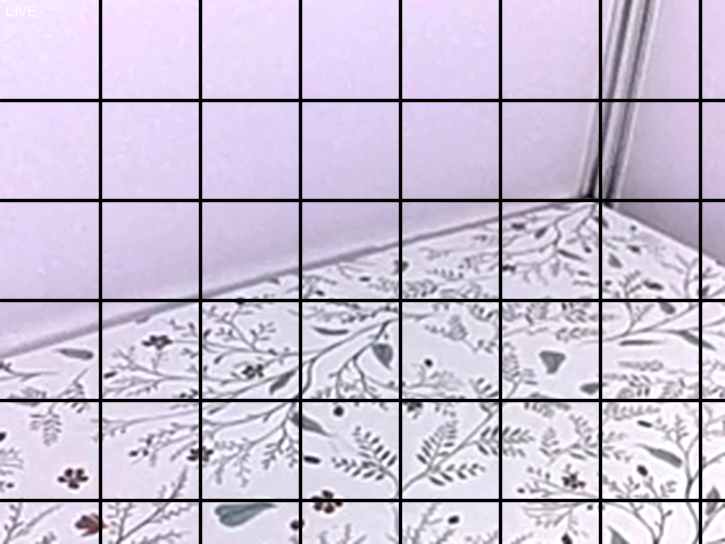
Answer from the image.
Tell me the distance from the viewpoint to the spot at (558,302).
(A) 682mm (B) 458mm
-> (A) 682mm
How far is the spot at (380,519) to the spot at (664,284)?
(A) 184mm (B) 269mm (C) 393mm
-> (C) 393mm
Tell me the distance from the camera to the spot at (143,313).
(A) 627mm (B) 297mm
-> (A) 627mm
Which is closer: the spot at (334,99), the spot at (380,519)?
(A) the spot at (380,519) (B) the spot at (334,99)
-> (A) the spot at (380,519)
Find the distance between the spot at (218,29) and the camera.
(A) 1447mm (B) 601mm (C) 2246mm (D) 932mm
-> (B) 601mm
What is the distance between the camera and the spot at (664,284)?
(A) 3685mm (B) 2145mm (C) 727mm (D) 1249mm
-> (C) 727mm
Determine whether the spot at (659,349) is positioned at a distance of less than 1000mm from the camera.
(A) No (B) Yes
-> (B) Yes
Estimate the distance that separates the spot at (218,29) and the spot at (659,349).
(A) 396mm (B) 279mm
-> (A) 396mm
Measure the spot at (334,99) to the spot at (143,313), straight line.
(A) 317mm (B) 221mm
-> (B) 221mm
